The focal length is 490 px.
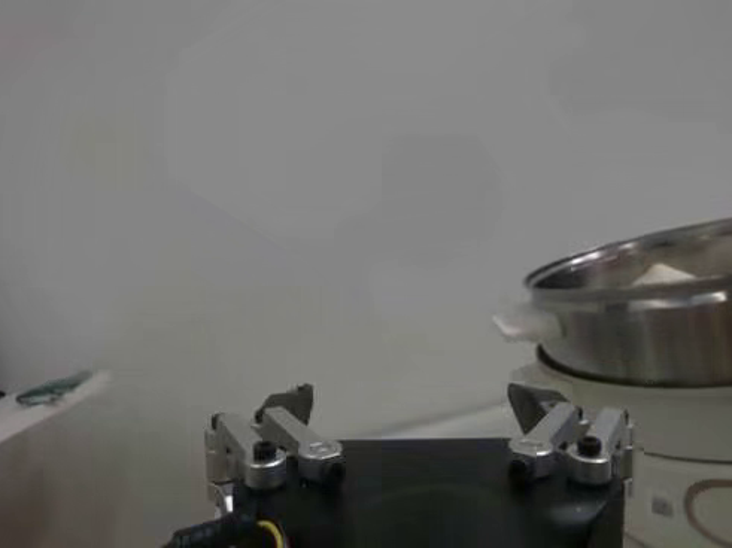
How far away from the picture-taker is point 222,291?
2.467 feet

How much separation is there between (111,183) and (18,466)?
0.481 meters

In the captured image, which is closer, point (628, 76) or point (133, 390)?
point (628, 76)

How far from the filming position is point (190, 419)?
77.7cm

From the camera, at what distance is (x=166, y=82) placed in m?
0.724

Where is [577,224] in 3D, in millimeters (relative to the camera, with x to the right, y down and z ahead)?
(319, -75, 722)

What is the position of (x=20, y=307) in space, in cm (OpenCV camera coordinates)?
(-53.2, 5.2, 77.1)

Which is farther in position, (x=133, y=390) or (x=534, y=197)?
(x=133, y=390)

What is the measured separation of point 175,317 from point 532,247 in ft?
1.819

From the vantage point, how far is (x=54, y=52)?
730 millimetres

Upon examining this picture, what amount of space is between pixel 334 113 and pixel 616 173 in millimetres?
426

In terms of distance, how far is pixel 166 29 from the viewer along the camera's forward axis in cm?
71.6

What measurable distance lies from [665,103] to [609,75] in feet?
0.313

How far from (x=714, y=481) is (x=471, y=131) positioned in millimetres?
535

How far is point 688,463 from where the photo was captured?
12.59 inches

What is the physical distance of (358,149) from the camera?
0.720 m

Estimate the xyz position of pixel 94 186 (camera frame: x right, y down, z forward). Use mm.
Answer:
(-404, -130, 746)

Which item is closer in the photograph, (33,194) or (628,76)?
(628,76)

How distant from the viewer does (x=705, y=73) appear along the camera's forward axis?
0.692 m

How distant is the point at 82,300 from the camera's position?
764mm

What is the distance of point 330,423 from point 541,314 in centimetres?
46.6
